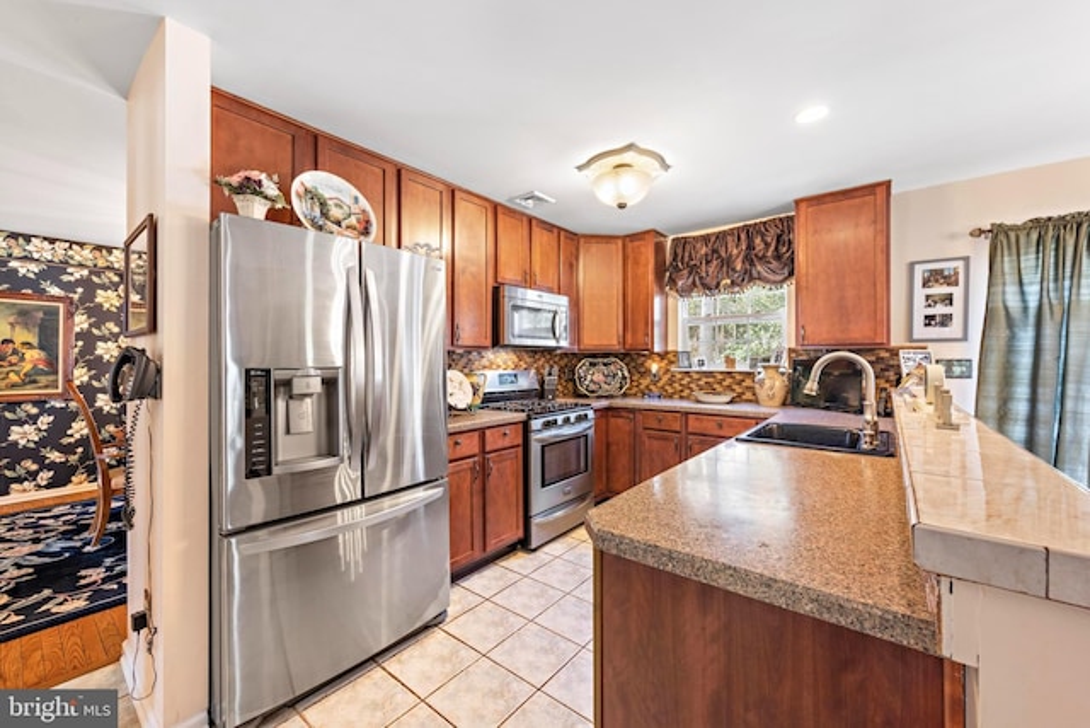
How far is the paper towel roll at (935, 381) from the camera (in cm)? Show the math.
Endpoints: (934, 364), (932, 403)
Actual size ≈ 15.7 cm
Apparent size = √((934 − 932)² + (403 − 364)²) = 39 px
Focal length ≈ 440 px
Depth = focal length × actual size ÷ apparent size = 440 × 15.7 ÷ 39 = 177.1 cm
